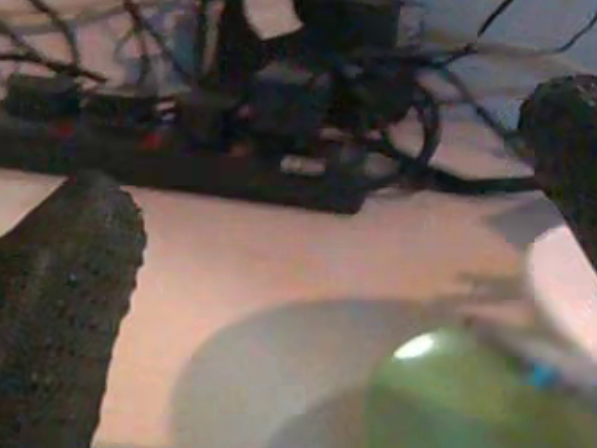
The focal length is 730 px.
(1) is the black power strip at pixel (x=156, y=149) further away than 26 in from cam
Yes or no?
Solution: No
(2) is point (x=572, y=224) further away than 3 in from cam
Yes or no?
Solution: Yes
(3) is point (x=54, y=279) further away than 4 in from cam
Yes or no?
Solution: No
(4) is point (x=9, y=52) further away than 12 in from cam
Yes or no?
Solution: Yes
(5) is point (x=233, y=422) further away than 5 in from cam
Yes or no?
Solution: Yes
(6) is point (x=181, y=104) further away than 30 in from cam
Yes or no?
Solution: No
